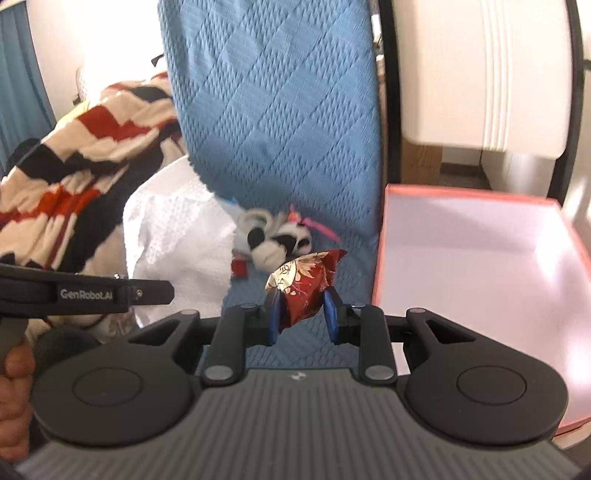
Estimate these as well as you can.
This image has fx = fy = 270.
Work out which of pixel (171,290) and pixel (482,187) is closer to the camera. Pixel (171,290).
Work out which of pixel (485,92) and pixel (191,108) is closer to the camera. Pixel (485,92).
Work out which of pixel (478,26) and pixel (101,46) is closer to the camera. Pixel (478,26).
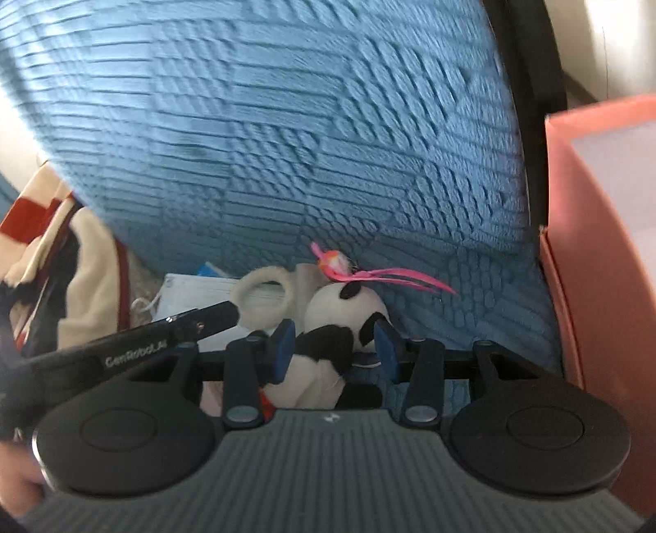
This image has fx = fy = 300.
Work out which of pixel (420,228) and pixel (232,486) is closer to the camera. Pixel (232,486).
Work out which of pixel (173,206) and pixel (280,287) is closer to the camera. Pixel (173,206).
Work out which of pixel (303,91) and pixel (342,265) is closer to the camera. Pixel (303,91).
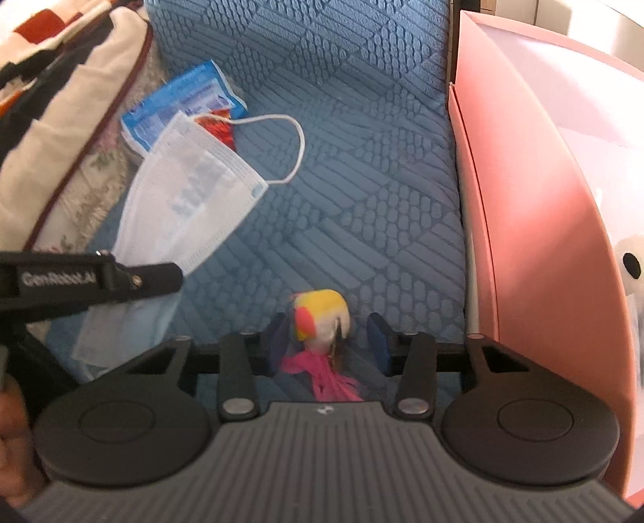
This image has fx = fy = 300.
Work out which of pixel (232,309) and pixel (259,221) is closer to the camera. Pixel (232,309).
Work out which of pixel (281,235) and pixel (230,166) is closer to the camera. Pixel (230,166).
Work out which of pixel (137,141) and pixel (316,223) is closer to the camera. Pixel (316,223).
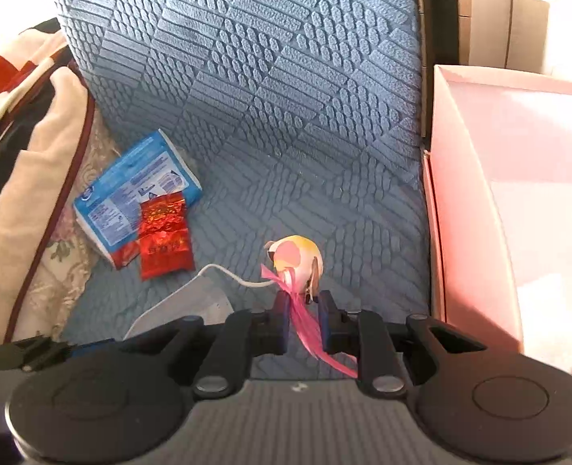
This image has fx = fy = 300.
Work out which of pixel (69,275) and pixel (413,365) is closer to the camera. Pixel (413,365).
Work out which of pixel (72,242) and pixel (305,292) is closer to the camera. Pixel (305,292).
